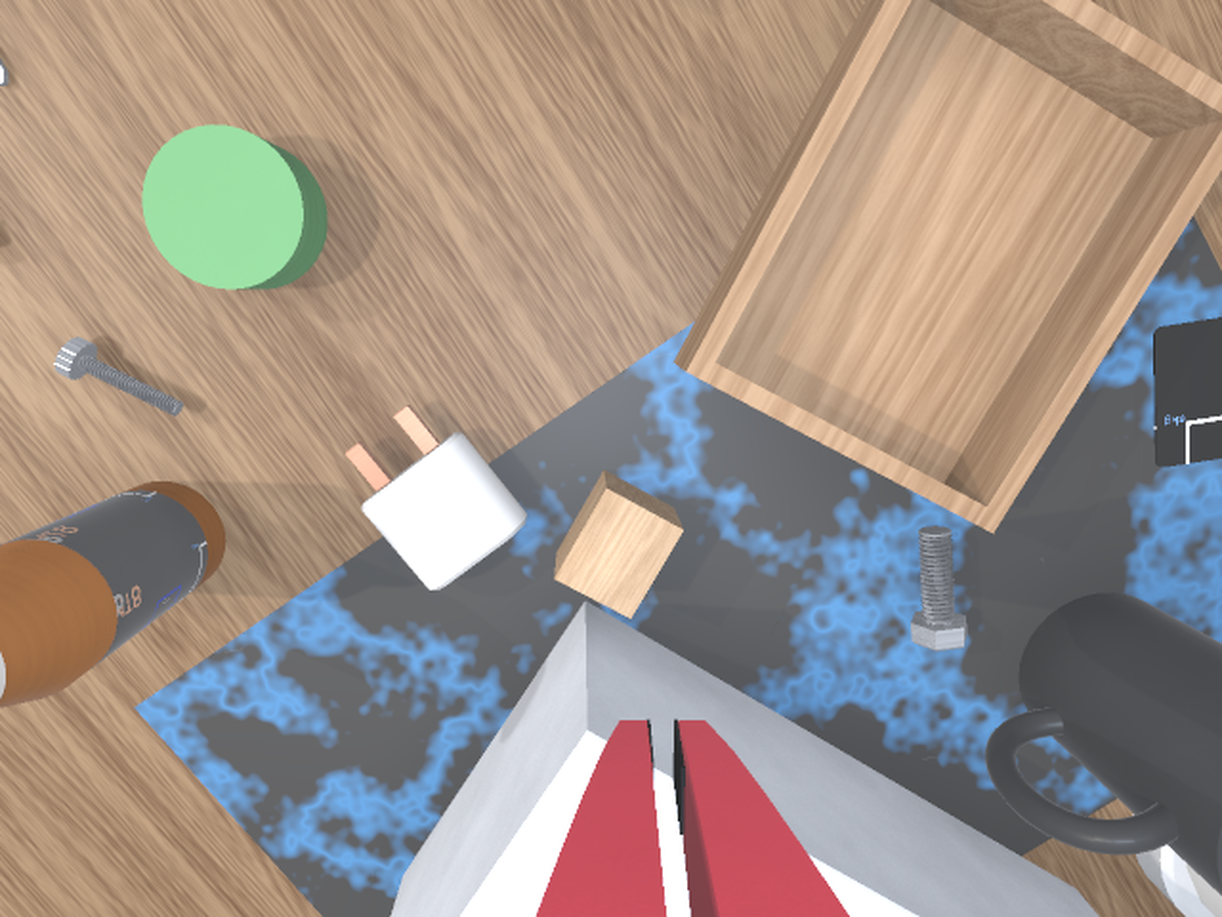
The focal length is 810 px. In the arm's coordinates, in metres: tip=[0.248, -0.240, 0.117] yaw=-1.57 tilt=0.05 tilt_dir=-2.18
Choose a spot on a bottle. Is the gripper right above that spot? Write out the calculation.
Bottle: pixel (98, 583)
Where the gripper would land: (630, 574)
Error right in the picture ≈ -0.153 m
Error up in the picture ≈ 0.015 m
Picture right, in the arm's axes = (cos(yaw), sin(yaw)) = (cos(-1.57), sin(-1.57)) = (0.001, -1.000)
Picture up, in the arm's axes = (-sin(yaw), cos(yaw)) = (1.000, 0.001)
Move = error right × picture right + error up × picture up = -0.153 × (0.001, -1.000) + 0.015 × (1.000, 0.001) = (0.015, 0.153) m
Target = tip + move = (0.248, -0.240) + (0.015, 0.153) = (0.263, -0.087) m
Distance to move = √(0.015² + 0.153²) = 0.154 m
Lined up (within 0.02 m)? 0.154 ≥ 0.02, so no
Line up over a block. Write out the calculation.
Block: pixel (617, 545)
Where the gripper would land: (630, 574)
Error right in the picture ≈ -0.005 m
Error up in the picture ≈ 0.011 m
Picture right, in the arm's axes = (cos(yaw), sin(yaw)) = (cos(-1.57), sin(-1.57)) = (0.001, -1.000)
Picture up, in the arm's axes = (-sin(yaw), cos(yaw)) = (1.000, 0.001)
Move = error right × picture right + error up × picture up = -0.005 × (0.001, -1.000) + 0.011 × (1.000, 0.001) = (0.011, 0.005) m
Target = tip + move = (0.248, -0.240) + (0.011, 0.005) = (0.259, -0.235) m
Distance to move = √(0.011² + 0.005²) = 0.012 m
Lined up before moving (within 0.02 m)? 0.012 < 0.02, so yes
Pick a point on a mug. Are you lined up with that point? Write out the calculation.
Mug: pixel (1123, 728)
Where the gripper would land: (630, 574)
Error right in the picture ≈ 0.160 m
Error up in the picture ≈ -0.043 m
Picture right, in the arm's axes = (cos(yaw), sin(yaw)) = (cos(-1.57), sin(-1.57)) = (0.001, -1.000)
Picture up, in the arm's axes = (-sin(yaw), cos(yaw)) = (1.000, 0.001)
Move = error right × picture right + error up × picture up = 0.160 × (0.001, -1.000) + (-0.043) × (1.000, 0.001) = (-0.043, -0.160) m
Target = tip + move = (0.248, -0.240) + (-0.043, -0.160) = (0.205, -0.400) m
Distance to move = √((-0.043)² + (-0.160)²) = 0.166 m
Lined up (within 0.02 m)? 0.166 ≥ 0.02, so no
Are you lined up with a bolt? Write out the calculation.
Bolt: pixel (938, 595)
Where the gripper would land: (630, 574)
Error right in the picture ≈ 0.116 m
Error up in the picture ≈ -0.014 m
Picture right, in the arm's axes = (cos(yaw), sin(yaw)) = (cos(-1.57), sin(-1.57)) = (0.001, -1.000)
Picture up, in the arm's axes = (-sin(yaw), cos(yaw)) = (1.000, 0.001)
Move = error right × picture right + error up × picture up = 0.116 × (0.001, -1.000) + (-0.014) × (1.000, 0.001) = (-0.014, -0.116) m
Target = tip + move = (0.248, -0.240) + (-0.014, -0.116) = (0.234, -0.356) m
Distance to move = √((-0.014)² + (-0.116)²) = 0.117 m
Lined up (within 0.02 m)? 0.117 ≥ 0.02, so no
